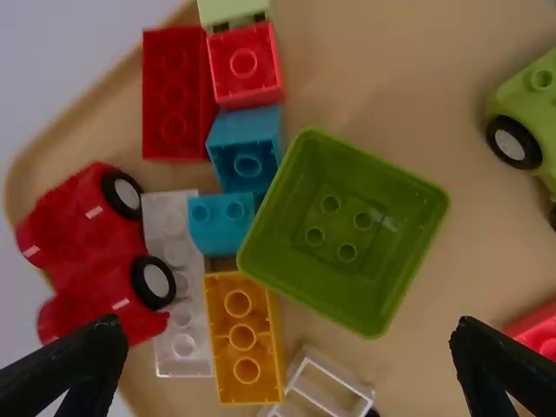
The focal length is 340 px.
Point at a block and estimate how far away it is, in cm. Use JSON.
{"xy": [344, 228], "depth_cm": 15.9}
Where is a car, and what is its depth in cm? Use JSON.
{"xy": [519, 132], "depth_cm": 14.3}
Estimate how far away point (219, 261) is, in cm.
18.9
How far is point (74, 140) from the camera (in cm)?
20.6
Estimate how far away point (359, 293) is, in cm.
15.0
